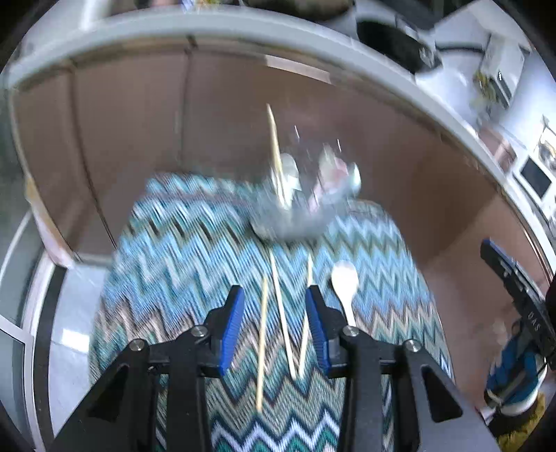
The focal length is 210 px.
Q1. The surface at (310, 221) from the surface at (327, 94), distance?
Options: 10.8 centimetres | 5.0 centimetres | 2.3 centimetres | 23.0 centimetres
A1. 23.0 centimetres

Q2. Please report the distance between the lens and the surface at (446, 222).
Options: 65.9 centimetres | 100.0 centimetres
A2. 65.9 centimetres

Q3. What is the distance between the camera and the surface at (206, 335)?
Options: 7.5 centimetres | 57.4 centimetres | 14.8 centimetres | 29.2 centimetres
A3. 7.5 centimetres

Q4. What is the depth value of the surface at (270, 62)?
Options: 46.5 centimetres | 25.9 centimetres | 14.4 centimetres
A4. 25.9 centimetres

